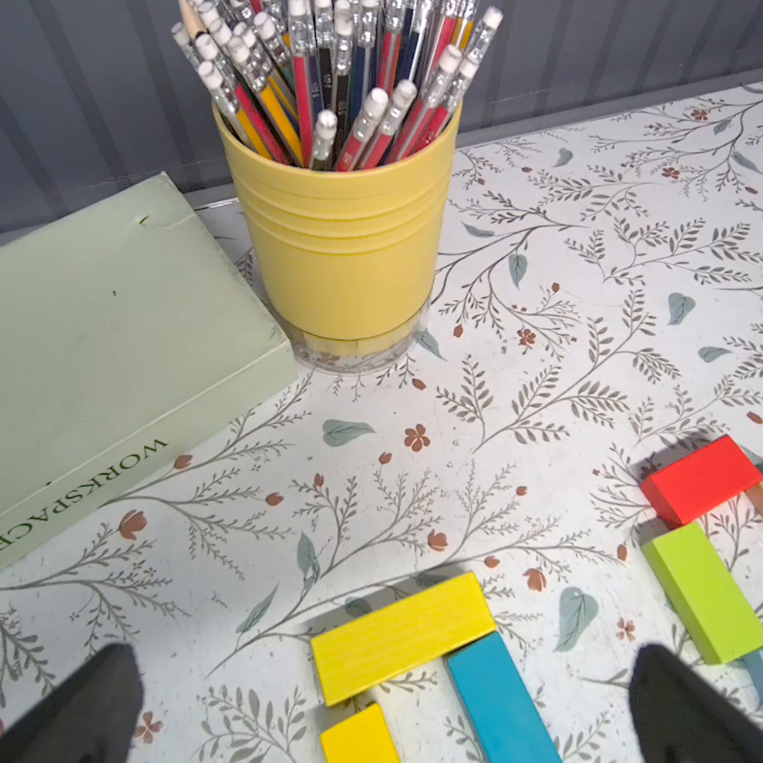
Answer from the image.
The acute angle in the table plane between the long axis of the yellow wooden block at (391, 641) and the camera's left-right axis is 20°.
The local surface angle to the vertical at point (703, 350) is 90°.
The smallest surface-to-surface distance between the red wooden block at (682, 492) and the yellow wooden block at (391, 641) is 0.114 m.
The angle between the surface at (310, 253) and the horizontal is 87°.
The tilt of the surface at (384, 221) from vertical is 3°.
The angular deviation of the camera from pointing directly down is 31°.
